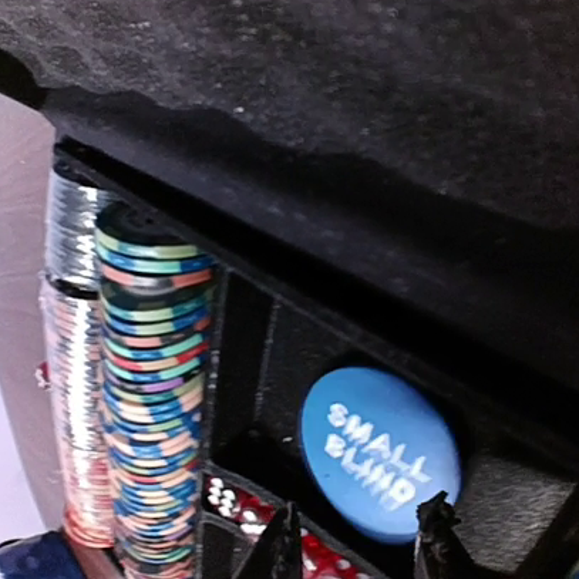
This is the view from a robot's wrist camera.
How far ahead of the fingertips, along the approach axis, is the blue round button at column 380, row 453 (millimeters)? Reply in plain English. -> In the pointing direction, the distance still to close between the jaws and the blue round button at column 380, row 453 is 24 mm.
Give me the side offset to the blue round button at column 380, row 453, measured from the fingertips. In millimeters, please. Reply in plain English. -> The horizontal offset in the image from the tool tip to the blue round button at column 380, row 453 is 6 mm right.
